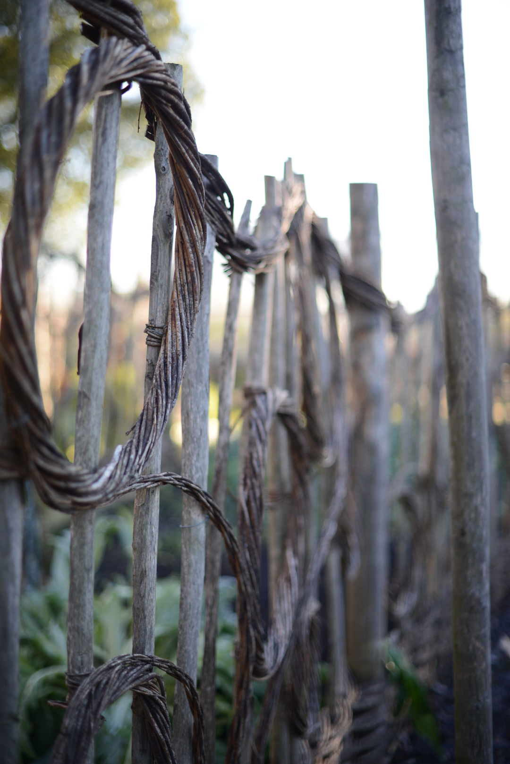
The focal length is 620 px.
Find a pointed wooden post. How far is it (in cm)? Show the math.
Location: (260, 344)
Opposite edges: (242, 761), (270, 180)
Apparent size = √((270 - 242)² + (761 - 180)²) = 582 px
Real size ≈ 109.0 cm
Depth = focal length × real size / apparent size = 620 × 109.0 / 582 = 116.1 cm
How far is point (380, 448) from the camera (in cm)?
167.4
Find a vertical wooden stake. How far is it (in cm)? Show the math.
Location: (192, 507)
Opposite edges: (182, 759), (210, 154)
Apparent size = √((210 - 182)² + (759 - 154)²) = 606 px
Real size ≈ 86.7 cm
Depth = focal length × real size / apparent size = 620 × 86.7 / 606 = 88.7 cm
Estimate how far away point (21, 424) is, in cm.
59.4
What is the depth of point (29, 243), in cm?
57.4
